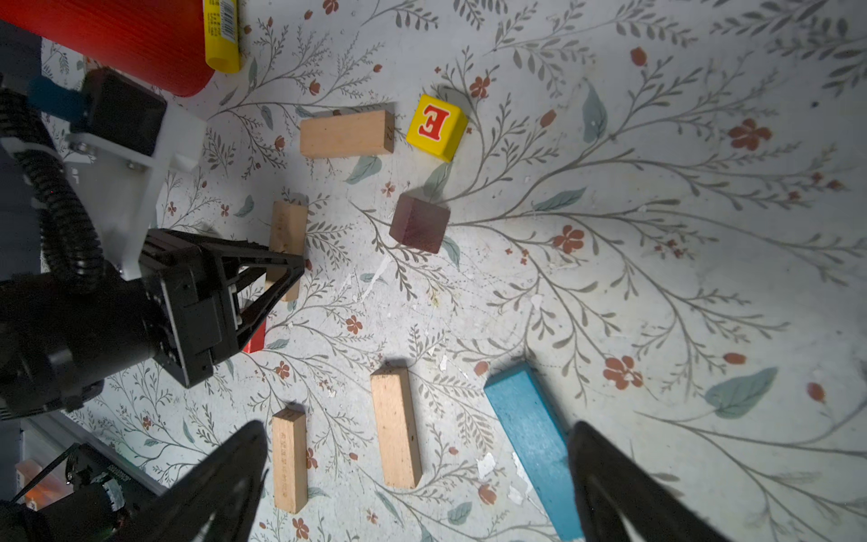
<question>How far forward of the tool tip is the yellow cube, along the tool axis? Measure in cm. No need to be exact. Number only.</question>
<answer>14</answer>
<question>Could you estimate how far the tan plank near (389, 380) is from the fingertips of the gripper? Measure in cm. No need to be exact. Number only.</question>
<answer>12</answer>
<question>Where is the flowered table cover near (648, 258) left-right relative to the gripper fingers, and how far? Measure in cm. No need to be exact. Number only. Use signs: + is right.</question>
<answer>+13</answer>
<question>what correction lines the end effector up with the yellow cube? horizontal and vertical
Measure in cm. No need to be exact. Number only. Positive means right and up.</question>
<answer>(+1, +8)</answer>
<question>Which direction, left or right, aligns the end effector with the blue plank near (522, 407)?</question>
<answer>right</answer>
<question>Forward distance along the gripper's axis, fingertips to the blue plank near (522, 407)? Measure in cm. No need to be exact. Number only.</question>
<answer>6</answer>
